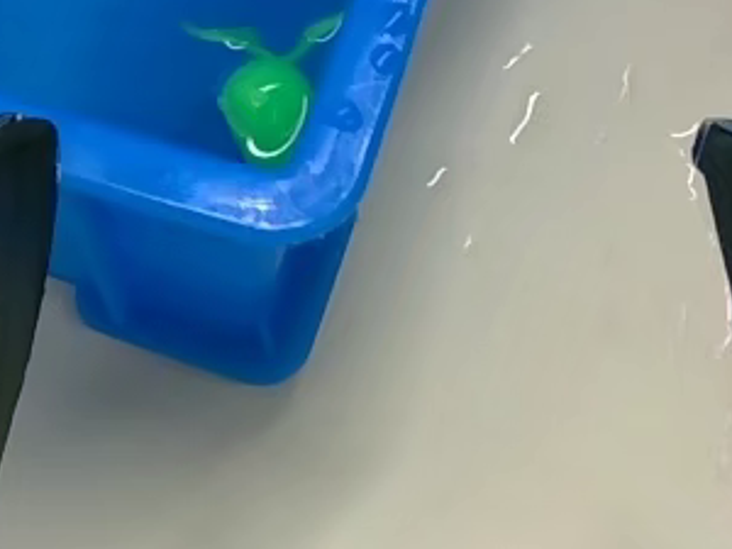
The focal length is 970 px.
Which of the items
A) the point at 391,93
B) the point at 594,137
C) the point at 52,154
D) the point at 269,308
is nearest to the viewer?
the point at 52,154

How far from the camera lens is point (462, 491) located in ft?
0.64

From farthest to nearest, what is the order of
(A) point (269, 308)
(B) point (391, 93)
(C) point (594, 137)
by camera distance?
(C) point (594, 137) > (A) point (269, 308) > (B) point (391, 93)

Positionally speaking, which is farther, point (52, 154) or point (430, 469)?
point (430, 469)

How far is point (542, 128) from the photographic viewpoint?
236 mm

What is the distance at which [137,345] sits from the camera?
0.633 ft

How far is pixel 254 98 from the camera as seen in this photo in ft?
0.67

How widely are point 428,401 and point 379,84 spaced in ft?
0.29

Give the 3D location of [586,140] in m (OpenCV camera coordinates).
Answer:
(0.054, -0.033, 0.236)

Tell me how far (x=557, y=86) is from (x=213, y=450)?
12.4 cm

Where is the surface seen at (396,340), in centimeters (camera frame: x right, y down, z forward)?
(0.6, 1.4, 20.8)

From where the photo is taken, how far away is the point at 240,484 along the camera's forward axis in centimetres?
19.0

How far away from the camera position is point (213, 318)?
0.18m

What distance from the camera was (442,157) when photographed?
0.748 ft

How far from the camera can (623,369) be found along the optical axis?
21.0 centimetres

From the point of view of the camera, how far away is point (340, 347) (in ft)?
0.67

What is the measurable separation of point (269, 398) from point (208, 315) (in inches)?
1.15

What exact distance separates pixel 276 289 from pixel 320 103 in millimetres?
44

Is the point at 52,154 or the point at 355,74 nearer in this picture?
the point at 52,154

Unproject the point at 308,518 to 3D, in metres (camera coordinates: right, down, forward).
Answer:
(-0.011, 0.047, 0.190)

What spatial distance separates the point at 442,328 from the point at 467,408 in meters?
0.02

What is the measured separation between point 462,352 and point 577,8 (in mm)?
105
